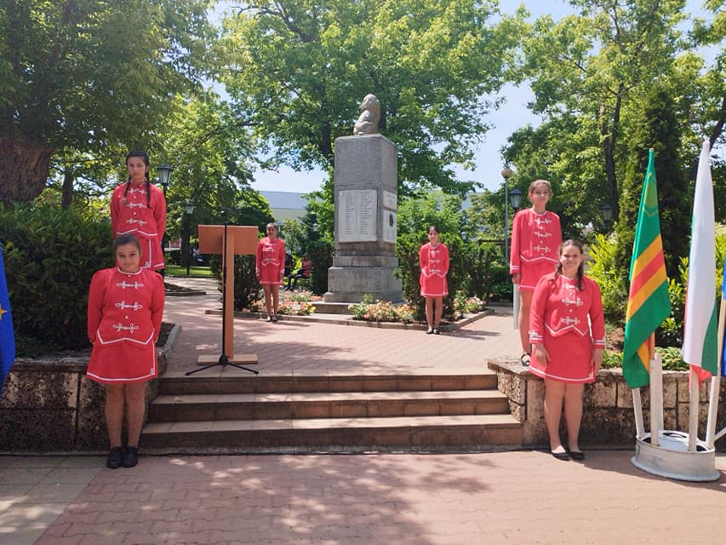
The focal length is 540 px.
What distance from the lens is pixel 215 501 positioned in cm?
349

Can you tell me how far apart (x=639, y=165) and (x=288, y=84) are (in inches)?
769

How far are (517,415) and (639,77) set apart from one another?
1972 cm

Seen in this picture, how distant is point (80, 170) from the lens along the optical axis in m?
17.8

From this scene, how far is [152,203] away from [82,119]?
3.49 meters

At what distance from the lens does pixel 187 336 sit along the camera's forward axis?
811 centimetres

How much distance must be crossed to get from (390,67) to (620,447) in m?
19.6

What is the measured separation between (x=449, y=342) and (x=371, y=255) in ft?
17.5

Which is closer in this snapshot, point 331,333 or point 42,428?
point 42,428

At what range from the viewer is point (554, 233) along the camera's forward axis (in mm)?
5342

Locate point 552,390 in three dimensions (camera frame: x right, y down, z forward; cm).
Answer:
(157, 97, 440)

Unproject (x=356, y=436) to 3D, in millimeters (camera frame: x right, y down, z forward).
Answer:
(-57, 1412, 4627)

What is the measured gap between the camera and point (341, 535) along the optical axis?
3.07 meters

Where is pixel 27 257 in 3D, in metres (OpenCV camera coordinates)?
(-3.08, -0.14, 4.99)

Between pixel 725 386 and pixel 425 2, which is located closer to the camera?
pixel 725 386

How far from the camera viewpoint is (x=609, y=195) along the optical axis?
22.2 m

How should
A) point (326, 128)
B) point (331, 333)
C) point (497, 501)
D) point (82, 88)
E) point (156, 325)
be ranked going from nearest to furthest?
point (497, 501) → point (156, 325) → point (82, 88) → point (331, 333) → point (326, 128)

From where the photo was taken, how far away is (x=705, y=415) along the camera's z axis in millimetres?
4897

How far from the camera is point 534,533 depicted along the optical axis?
312 cm

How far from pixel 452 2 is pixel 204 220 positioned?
2016 centimetres

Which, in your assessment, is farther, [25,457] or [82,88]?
[82,88]

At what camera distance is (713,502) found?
11.7ft

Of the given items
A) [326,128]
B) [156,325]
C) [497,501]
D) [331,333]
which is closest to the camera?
[497,501]
